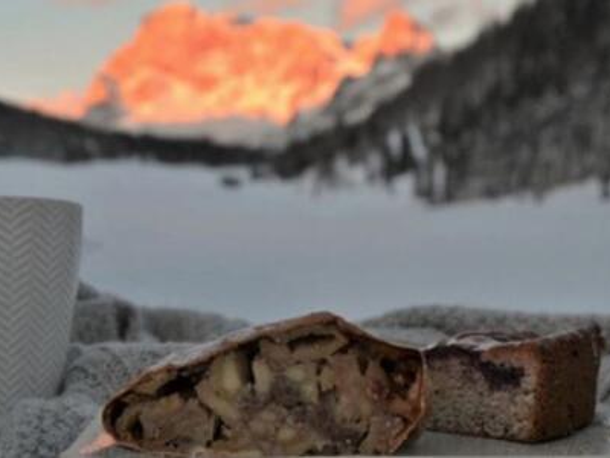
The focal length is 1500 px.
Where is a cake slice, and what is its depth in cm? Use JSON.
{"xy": [513, 383], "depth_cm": 75.6}
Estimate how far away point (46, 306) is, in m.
0.82
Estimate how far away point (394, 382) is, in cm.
69.8
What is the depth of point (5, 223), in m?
0.80
